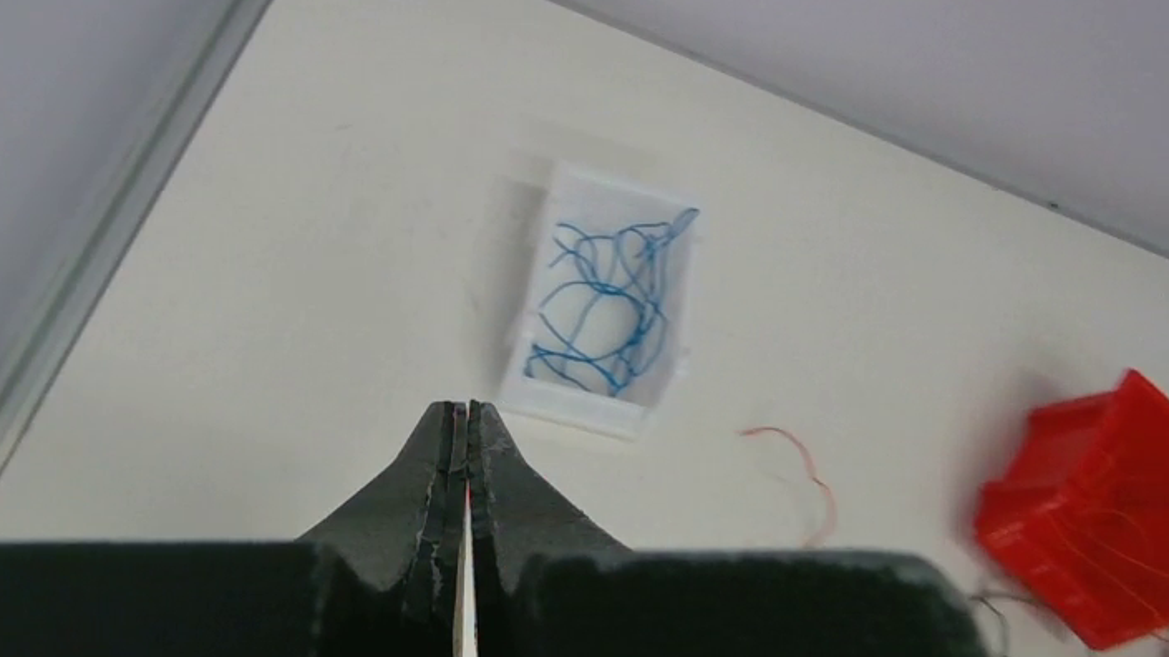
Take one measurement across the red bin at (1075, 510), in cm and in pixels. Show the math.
Actual span ≈ 17.5 cm
Opposite edges: (1072, 400), (1072, 629)
Span in the image = 629 - 400 = 229 px
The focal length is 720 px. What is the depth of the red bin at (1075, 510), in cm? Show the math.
Depth = focal length × actual span / span in the image = 720 × 17.5 / 229 = 55.0 cm
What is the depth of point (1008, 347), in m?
0.637
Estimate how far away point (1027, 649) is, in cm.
55.1
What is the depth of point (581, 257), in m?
0.601
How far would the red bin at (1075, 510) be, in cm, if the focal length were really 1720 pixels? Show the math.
Depth = focal length × actual span / span in the image = 1720 × 17.5 / 229 = 131.4 cm
